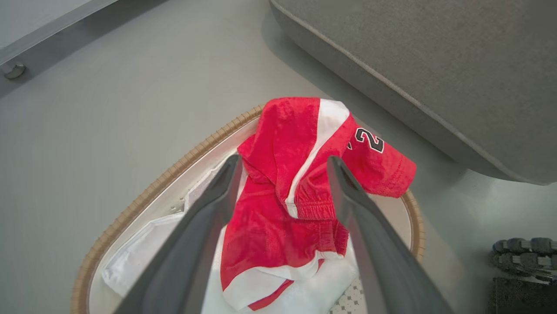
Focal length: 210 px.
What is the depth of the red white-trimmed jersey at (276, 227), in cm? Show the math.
Real size ≈ 23.7 cm
Opposite edges: (225, 298), (355, 121)
Apparent size = √((355 - 225)² + (298 - 121)²) = 220 px
Depth = focal length · real size / apparent size = 210 · 23.7 / 220 = 22.6 cm
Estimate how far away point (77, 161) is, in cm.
33.2
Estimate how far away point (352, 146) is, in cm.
22.4
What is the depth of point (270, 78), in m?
0.435
